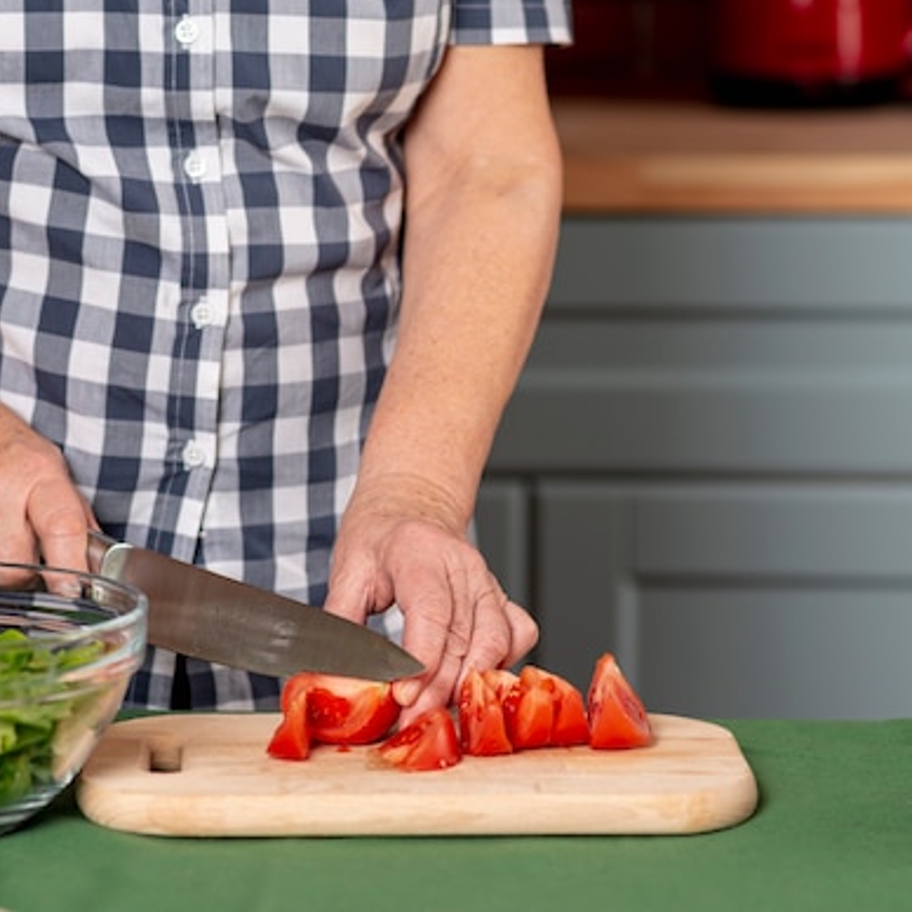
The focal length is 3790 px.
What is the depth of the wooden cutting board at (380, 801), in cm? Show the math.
Opposite edges: (78, 775), (754, 775)
Physical size ≈ 34.7 cm
Apparent size = 754 - 78 = 676 px
Distance = focal length · physical size / apparent size = 3790 · 34.7 / 676 = 194.5 cm
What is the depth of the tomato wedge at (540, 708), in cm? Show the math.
Opposite edges: (503, 707), (585, 707)
Physical size ≈ 4.4 cm
Apparent size = 585 - 503 = 82 px
Distance = focal length · physical size / apparent size = 3790 · 4.4 / 82 = 203.4 cm
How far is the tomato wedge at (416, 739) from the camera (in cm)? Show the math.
Opposite edges: (378, 752), (461, 752)
Physical size ≈ 4.4 cm
Apparent size = 461 - 378 = 83 px
Distance = focal length · physical size / apparent size = 3790 · 4.4 / 83 = 200.9 cm
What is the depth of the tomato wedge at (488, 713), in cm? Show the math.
Opposite edges: (472, 670), (491, 756)
Physical size ≈ 4.7 cm
Apparent size = √((491 - 472)² + (756 - 670)²) = 88 px
Distance = focal length · physical size / apparent size = 3790 · 4.7 / 88 = 202.4 cm
